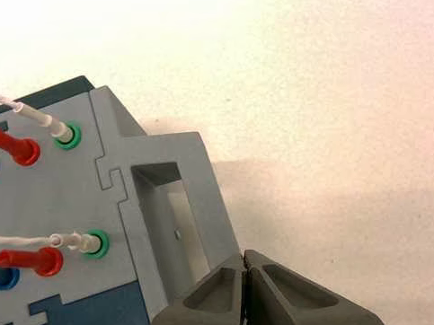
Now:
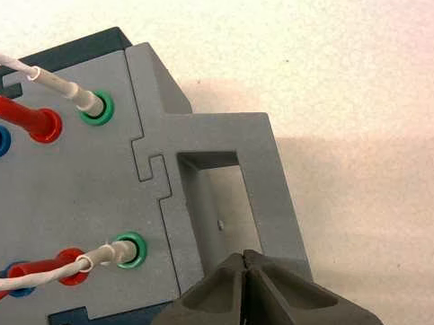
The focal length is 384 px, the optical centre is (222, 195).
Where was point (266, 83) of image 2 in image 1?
[212, 118]
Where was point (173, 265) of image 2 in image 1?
[130, 253]
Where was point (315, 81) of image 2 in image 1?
[252, 114]
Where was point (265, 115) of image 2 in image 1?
[197, 133]
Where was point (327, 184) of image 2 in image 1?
[267, 197]
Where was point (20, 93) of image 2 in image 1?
[6, 128]
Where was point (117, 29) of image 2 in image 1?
[83, 77]
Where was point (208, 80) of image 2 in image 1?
[164, 118]
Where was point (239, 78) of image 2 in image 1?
[190, 115]
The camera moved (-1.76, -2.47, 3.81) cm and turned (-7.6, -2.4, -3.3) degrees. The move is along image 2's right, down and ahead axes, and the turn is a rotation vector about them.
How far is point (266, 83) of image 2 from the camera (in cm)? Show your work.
Same point in image 1: (212, 118)
Lens distortion: small
Without the rotation = (212, 118) rotated by (7.6, 2.4, 3.3) degrees = (234, 63)
Disparity in x = 234 - 266 = -32 px
Pixels from centre = 234 - 222 = 12 px
Depth = (focal length · move right - pixels from centre · move ahead) / disparity = (384 · (-1.76) - 12 · 3.81) / (-32) = (-675.84 - 45.72) / (-32) = -721.56 / (-32) = 22.5 cm
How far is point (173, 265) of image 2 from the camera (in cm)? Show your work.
Same point in image 1: (130, 253)
Lens distortion: small
Without the rotation = (130, 253) rotated by (7.6, 2.4, 3.3) degrees = (146, 197)
Disparity in y = 197 - 265 = -68 px
Pixels from centre = 197 - 195 = 2 px
Depth = (focal length · move down - pixels from centre · move ahead) / disparity = (384 · (-2.47) - 2 · 3.81) / (-68) = (-948.48 - 7.62) / (-68) = -956.1 / (-68) = 14.1 cm
